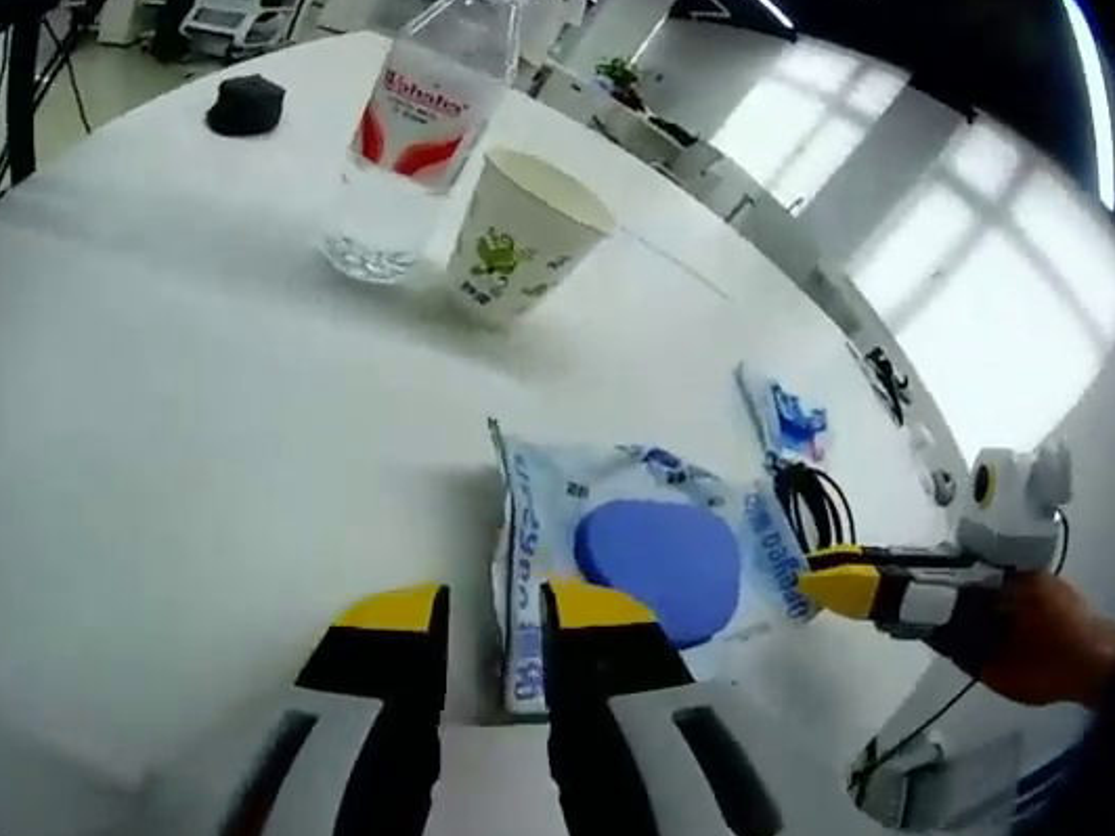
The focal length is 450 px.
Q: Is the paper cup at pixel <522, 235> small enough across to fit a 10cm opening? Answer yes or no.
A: Yes
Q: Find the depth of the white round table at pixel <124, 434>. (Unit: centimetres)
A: I'd say 11.6cm.
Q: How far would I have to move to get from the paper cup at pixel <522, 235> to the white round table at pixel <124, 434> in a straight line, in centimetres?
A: That's roughly 18.6cm.
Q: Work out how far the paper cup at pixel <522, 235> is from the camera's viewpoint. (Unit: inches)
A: 7.7in from the camera.
